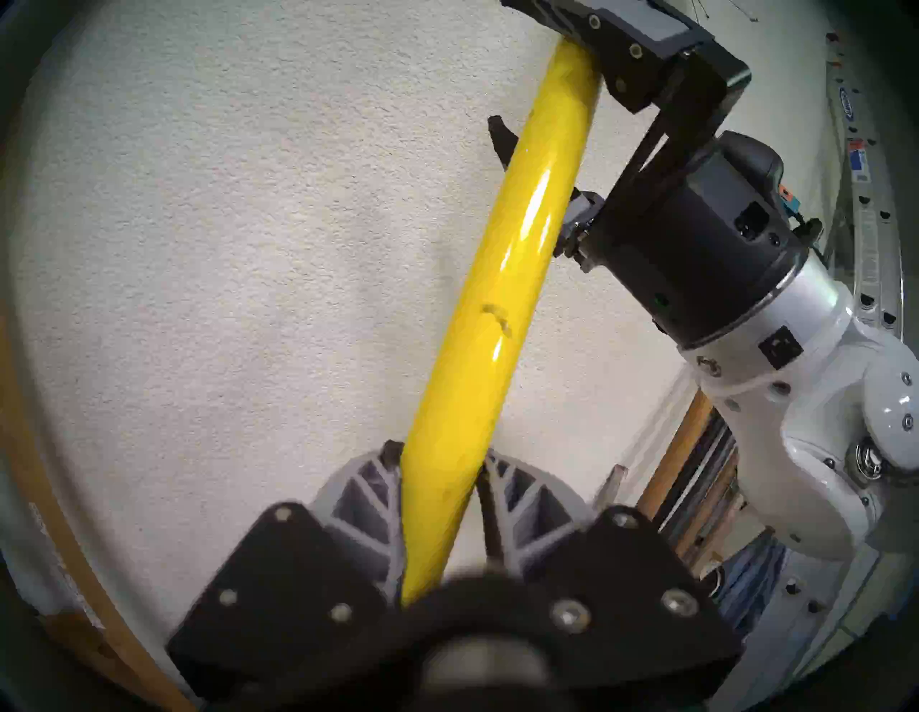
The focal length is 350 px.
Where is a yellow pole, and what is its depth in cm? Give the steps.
Location: (457, 413)
Edges: (454, 310), (525, 336)
Apparent span = sqrt((525 - 454)^2 + (336 - 310)^2) = 76 px
Real span: about 2.4 cm
Depth = focal length * real span / apparent span = 350 * 2.4 / 76 = 11.1 cm
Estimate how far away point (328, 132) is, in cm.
22.5
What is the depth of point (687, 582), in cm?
5.7
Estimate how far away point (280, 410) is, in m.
0.274
